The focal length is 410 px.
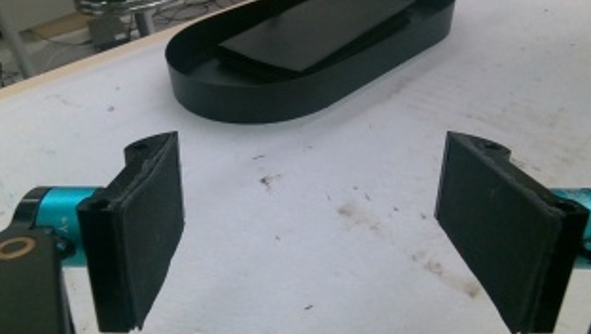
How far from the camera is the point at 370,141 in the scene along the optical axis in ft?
0.870

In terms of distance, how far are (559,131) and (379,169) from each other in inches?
4.73

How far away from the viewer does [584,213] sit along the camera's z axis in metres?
0.070

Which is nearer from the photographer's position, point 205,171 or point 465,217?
point 465,217

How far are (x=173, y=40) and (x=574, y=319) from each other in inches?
12.52

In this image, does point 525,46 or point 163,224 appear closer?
point 163,224

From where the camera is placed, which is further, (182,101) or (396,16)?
(396,16)

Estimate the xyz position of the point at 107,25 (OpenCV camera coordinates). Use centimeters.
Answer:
(-98.9, -74.0, 208.0)

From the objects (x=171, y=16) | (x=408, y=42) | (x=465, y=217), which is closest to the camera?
(x=465, y=217)

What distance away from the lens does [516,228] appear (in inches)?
3.18

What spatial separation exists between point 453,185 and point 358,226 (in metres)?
0.106

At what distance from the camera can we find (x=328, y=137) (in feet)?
0.889

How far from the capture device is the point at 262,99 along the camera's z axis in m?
0.274

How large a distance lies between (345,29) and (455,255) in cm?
23.2

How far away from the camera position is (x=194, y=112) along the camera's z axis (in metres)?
0.302

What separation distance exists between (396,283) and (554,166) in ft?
0.416

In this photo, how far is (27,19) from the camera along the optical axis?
1.500m

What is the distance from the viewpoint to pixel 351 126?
0.919ft

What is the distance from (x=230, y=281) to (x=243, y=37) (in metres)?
0.237

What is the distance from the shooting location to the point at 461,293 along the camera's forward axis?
18.0 centimetres

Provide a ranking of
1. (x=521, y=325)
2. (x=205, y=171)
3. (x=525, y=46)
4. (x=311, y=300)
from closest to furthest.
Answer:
(x=521, y=325) < (x=311, y=300) < (x=205, y=171) < (x=525, y=46)

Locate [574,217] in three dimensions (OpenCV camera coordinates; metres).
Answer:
(0.046, 0.008, 0.070)

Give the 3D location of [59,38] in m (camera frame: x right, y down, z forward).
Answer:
(-1.276, -0.692, 2.131)
